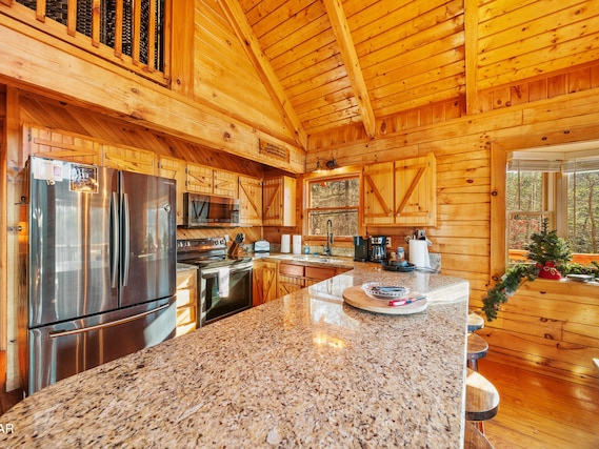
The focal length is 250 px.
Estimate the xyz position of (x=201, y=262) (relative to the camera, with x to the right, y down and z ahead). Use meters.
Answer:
(-1.15, 0.45, 2.95)

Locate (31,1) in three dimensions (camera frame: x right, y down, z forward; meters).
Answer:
(-1.67, -1.39, 1.58)

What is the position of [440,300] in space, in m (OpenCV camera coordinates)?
(0.75, 0.41, 1.32)

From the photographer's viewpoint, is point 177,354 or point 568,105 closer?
point 177,354

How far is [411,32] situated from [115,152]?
3.14 m

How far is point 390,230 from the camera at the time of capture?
3.25 meters

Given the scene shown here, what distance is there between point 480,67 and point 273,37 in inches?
89.4

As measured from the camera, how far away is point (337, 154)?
12.2 ft

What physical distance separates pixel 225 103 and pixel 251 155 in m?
0.60

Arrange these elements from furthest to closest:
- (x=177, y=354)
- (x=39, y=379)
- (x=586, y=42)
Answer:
(x=586, y=42) → (x=39, y=379) → (x=177, y=354)

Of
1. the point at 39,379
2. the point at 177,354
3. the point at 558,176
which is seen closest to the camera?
the point at 177,354

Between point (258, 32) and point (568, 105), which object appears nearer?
point (568, 105)

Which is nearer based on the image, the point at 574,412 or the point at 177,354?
the point at 177,354

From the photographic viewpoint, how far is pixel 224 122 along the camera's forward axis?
269cm

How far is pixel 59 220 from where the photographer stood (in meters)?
1.72

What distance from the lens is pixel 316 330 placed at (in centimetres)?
93

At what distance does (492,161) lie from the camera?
2.61 metres

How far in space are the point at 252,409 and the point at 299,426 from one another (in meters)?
0.11

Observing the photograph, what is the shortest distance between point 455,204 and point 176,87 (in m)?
3.10

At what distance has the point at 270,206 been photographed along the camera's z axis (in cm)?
405

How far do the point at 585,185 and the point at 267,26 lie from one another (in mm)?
3798

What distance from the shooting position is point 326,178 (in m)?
3.87

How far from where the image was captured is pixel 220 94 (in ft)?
8.70
